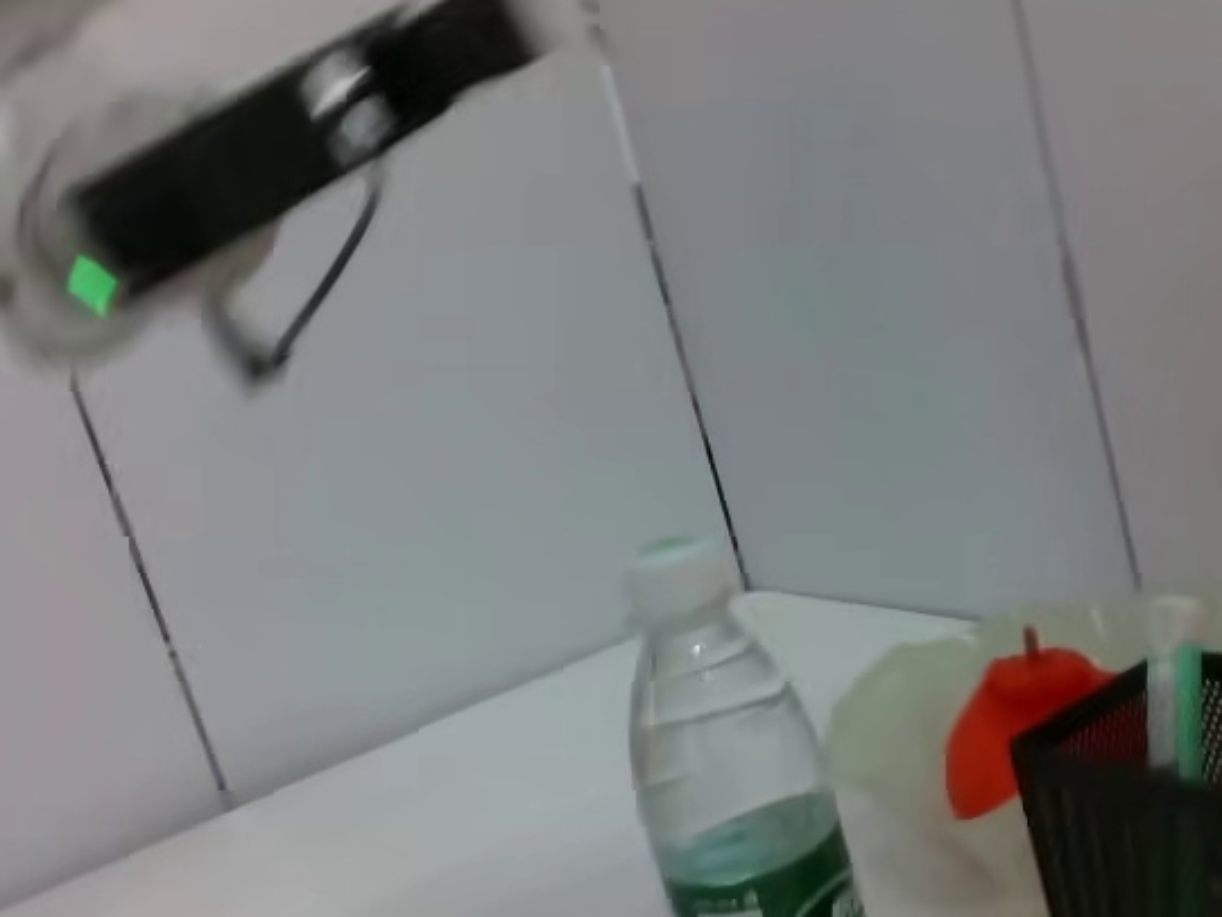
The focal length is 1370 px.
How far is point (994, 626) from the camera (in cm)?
65.6
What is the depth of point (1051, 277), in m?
0.700
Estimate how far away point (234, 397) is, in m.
0.881
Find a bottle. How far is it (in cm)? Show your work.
Location: (736, 800)
Edge pixels: (647, 829), (825, 778)
Size in pixels = sqrt((825 - 647)^2 + (829 - 778)^2) = 185 px
Physical size: about 5.7 cm
Distance from the camera = focal length * physical size / size in pixels = 1370 * 5.7 / 185 = 42.2 cm
